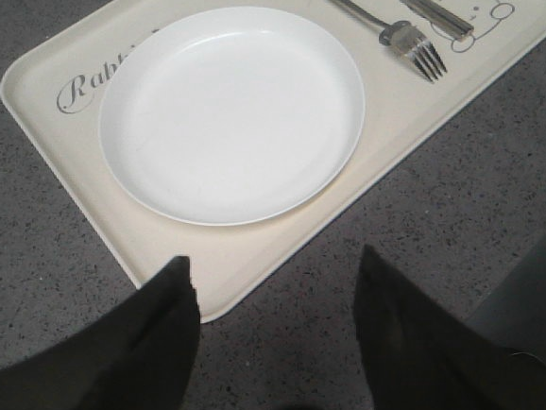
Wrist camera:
How do the tray seen at x=252, y=262 and the spot at x=362, y=295 compare, which is closer to the camera?
Answer: The spot at x=362, y=295
How do the spot at x=537, y=401 and the spot at x=210, y=46 compare, which is closer to the camera?
Answer: The spot at x=537, y=401
How do the spot at x=539, y=275 and the spot at x=35, y=30 compare, which is closer to the camera?
Answer: The spot at x=539, y=275
How do the spot at x=254, y=77 and the spot at x=305, y=350 compare, which is closer to the camera?
Answer: The spot at x=305, y=350
Distance between the spot at x=362, y=295 and the spot at x=305, y=350 please
Answer: 16.2 centimeters
I need the actual distance from the spot at x=35, y=30 to the tray seen at x=252, y=262, not the on-screen one.
Answer: 29.0 centimeters
